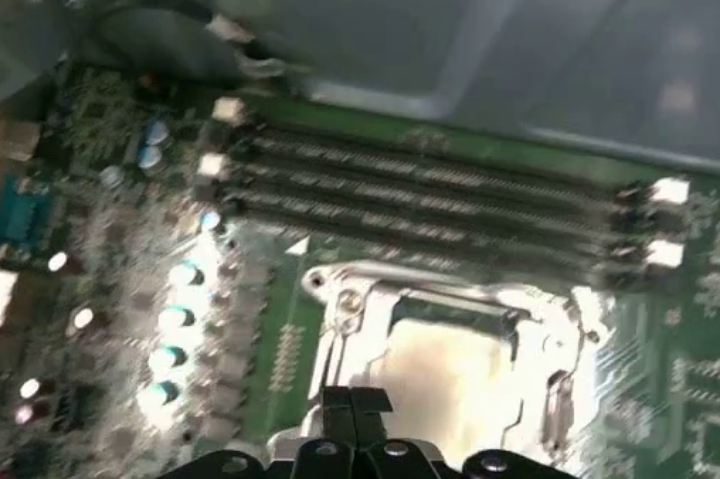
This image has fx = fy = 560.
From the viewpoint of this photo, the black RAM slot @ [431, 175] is 20.1 centimeters away.
